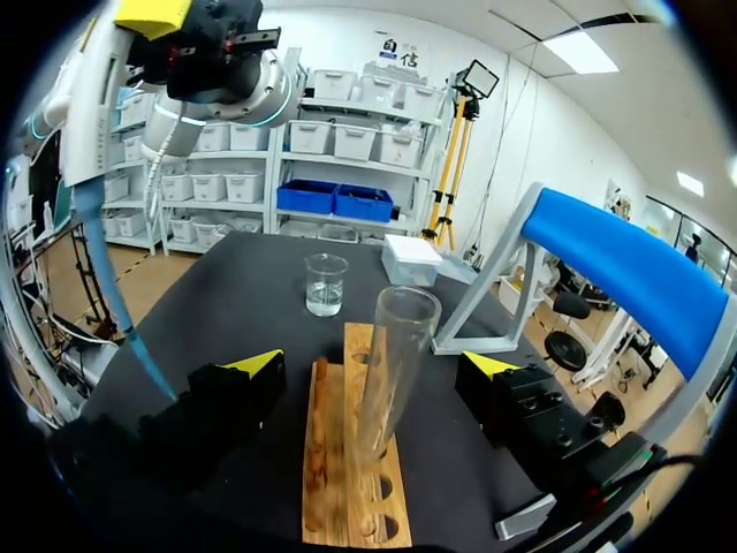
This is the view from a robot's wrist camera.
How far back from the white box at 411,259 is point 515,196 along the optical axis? 6.1 ft
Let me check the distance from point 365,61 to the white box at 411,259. 7.2 ft
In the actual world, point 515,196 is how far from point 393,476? 9.6 ft
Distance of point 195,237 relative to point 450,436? 7.9 ft
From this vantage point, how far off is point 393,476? 0.4 ft
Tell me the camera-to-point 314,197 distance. 5.3 ft
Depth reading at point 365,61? 5.3 ft
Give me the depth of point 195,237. 5.9 ft
